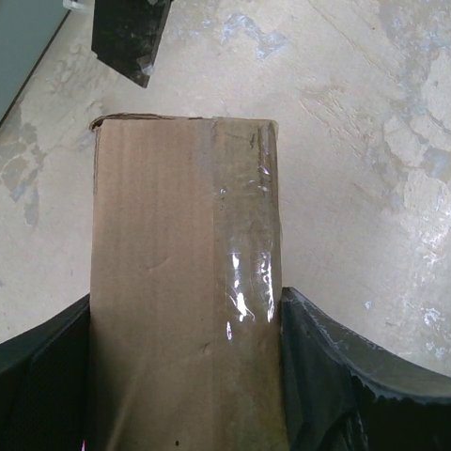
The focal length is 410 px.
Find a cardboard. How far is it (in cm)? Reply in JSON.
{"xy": [185, 279], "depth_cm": 12.2}
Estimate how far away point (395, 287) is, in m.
0.29
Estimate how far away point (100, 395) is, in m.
0.12
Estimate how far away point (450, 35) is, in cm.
32.7
